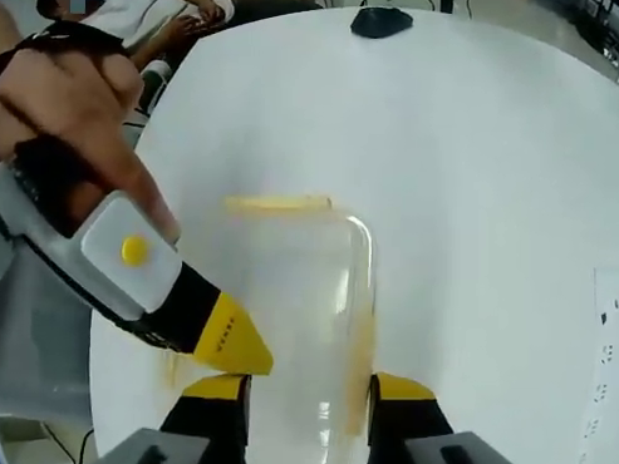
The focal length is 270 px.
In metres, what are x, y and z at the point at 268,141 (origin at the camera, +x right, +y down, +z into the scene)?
(-0.042, -0.094, 0.260)

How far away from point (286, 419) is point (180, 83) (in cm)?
48.1

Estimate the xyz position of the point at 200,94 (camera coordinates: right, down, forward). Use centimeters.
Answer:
(-15.6, -20.1, 32.3)

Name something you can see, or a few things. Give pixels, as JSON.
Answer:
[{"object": "seated person", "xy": [153, 0]}]

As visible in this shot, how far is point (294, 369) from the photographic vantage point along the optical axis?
0.184 metres

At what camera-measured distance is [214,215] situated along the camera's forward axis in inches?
9.63

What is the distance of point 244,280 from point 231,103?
22.4cm

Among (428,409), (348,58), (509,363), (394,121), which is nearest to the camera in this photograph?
(428,409)

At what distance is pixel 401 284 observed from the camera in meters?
0.190

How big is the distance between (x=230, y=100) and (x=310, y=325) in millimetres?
282

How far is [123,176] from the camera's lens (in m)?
0.063

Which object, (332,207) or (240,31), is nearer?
(332,207)

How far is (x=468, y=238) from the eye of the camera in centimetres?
18.8

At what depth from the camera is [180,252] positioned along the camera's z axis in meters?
0.240

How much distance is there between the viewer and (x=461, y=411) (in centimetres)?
14.4

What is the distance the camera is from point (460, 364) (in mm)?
159

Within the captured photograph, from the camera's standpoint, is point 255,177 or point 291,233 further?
point 255,177

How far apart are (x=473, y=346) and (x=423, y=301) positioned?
5.7 centimetres
